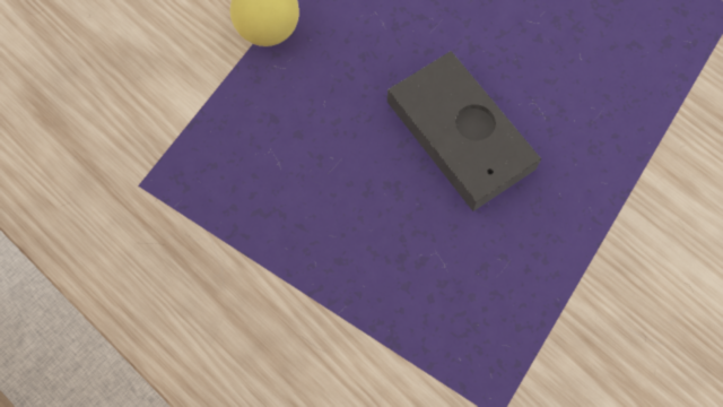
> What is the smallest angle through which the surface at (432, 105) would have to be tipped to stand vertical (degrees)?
90°
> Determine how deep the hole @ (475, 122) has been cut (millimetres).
7 mm
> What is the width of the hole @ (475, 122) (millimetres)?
32 mm
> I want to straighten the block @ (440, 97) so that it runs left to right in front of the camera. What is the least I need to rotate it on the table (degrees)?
55°
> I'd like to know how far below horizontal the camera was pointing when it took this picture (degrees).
69°
